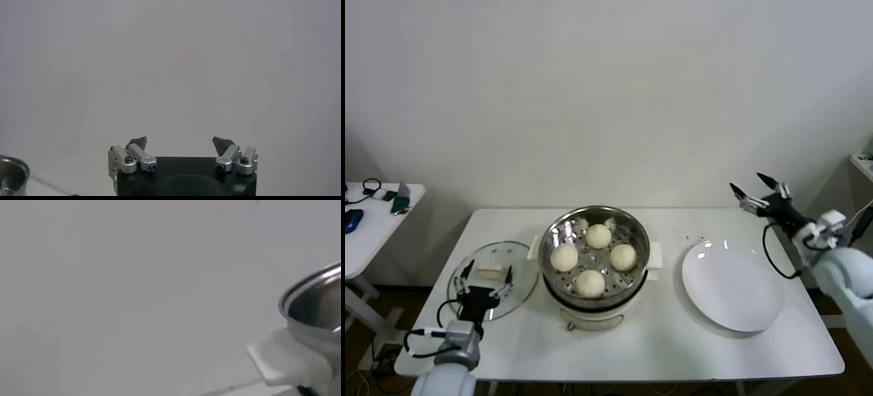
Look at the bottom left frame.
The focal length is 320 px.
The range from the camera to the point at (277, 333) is 302 millimeters.
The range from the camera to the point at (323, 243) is 607 millimeters.
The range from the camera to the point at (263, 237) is 599 millimeters.
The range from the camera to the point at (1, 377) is 607 millimeters.
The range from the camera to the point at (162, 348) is 618 millimeters.
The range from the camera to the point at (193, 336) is 618 millimeters.
